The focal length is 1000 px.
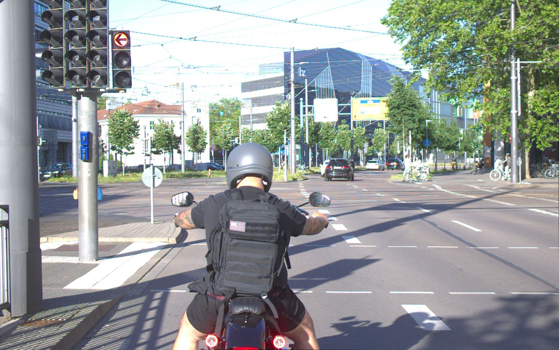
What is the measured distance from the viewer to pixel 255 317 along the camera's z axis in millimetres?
4904

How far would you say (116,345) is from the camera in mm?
8124

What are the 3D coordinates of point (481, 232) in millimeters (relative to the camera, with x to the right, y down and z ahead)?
(4138, 1239, 20284)

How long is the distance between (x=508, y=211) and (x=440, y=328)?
1873cm

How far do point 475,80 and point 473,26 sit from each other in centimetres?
466

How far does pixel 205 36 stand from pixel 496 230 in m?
14.8

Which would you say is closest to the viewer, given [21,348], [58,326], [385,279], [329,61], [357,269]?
[21,348]

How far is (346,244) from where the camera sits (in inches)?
688

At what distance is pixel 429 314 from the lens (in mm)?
9923

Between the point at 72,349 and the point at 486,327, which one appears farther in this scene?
the point at 486,327

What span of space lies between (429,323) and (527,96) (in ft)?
182

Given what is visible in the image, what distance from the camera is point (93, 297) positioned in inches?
410

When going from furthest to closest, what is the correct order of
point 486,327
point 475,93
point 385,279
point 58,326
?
1. point 475,93
2. point 385,279
3. point 486,327
4. point 58,326

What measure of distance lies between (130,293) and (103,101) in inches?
154

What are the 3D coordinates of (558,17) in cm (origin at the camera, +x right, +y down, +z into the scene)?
(1675, -909, 5940)

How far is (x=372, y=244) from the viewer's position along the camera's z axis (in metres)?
17.5

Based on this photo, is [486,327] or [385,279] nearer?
[486,327]

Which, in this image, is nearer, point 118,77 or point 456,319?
point 456,319

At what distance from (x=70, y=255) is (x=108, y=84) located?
8.85 ft

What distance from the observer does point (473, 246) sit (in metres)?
17.6

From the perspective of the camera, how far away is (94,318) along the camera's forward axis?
28.8ft

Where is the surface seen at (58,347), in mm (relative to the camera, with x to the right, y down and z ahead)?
(-1628, 1301, 7428)

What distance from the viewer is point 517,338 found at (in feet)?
28.3
